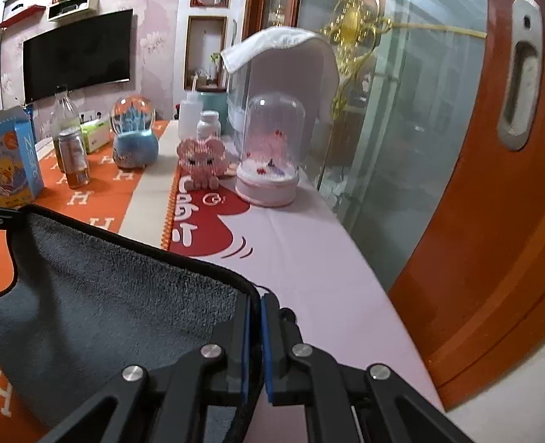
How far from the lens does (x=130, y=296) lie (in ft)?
0.534

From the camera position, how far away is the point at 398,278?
1.018 ft

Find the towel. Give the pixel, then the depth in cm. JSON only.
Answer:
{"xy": [108, 314], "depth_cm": 15.6}

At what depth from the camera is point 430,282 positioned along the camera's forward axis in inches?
9.66

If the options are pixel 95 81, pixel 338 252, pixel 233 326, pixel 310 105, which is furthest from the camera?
pixel 95 81

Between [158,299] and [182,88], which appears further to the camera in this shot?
[182,88]

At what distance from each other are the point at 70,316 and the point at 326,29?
2.149 ft

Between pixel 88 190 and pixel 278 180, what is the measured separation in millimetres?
351

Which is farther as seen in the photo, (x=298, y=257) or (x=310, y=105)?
(x=310, y=105)

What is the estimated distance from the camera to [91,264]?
0.546 ft

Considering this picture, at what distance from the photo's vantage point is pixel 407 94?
1.405 feet

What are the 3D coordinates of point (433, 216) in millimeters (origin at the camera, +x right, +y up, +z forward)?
(190, 8, 255)

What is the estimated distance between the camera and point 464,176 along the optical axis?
0.204m

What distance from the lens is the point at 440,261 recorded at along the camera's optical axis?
23.5 cm

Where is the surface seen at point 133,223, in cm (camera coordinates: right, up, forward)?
(-19.8, -0.2, 32.4)

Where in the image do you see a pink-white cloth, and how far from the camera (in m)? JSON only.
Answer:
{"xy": [315, 264], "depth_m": 0.317}

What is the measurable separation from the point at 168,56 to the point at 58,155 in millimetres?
1698

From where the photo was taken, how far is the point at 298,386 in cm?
6.2

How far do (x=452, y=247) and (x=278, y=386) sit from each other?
0.247m
